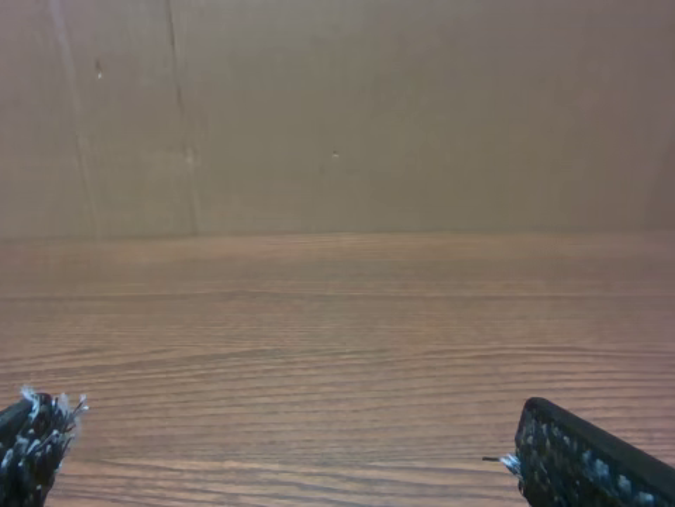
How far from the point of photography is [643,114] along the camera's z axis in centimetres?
58.1

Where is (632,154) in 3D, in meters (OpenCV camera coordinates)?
(0.367, -0.124, 0.602)

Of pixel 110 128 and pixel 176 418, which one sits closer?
pixel 176 418

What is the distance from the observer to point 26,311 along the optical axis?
0.452 meters

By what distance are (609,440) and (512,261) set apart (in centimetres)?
50.0

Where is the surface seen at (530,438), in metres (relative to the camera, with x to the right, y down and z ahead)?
(0.038, 0.037, 0.094)

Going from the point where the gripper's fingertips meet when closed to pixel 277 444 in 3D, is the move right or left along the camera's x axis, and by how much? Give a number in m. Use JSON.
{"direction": "left", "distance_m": 0.033}

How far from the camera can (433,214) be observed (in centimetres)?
62.8

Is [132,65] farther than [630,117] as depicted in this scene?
No

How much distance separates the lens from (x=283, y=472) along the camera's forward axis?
29.1 centimetres

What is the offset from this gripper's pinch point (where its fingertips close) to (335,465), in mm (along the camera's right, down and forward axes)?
(7, 103, 202)

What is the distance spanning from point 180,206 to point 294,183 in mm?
161

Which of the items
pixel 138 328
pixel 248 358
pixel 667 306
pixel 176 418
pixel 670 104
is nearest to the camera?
pixel 176 418

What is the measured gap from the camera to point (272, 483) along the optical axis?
0.929 feet

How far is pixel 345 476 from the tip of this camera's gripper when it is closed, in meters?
0.222

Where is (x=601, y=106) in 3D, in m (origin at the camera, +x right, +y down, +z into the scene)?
(0.316, -0.177, 0.575)

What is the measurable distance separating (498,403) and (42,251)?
584mm

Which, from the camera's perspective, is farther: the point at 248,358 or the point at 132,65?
the point at 132,65

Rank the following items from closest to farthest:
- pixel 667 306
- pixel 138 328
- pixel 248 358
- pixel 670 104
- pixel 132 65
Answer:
pixel 248 358
pixel 138 328
pixel 667 306
pixel 132 65
pixel 670 104

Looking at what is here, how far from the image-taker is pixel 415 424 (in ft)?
1.077

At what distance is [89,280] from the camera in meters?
0.510

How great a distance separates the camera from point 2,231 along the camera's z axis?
61.6 cm

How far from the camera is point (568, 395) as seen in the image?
1.170ft

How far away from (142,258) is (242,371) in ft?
0.881

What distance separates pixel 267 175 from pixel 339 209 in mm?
106

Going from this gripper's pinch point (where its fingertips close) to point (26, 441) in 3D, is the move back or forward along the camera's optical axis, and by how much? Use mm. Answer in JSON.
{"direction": "back", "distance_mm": 18}

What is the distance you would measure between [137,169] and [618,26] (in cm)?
60.1
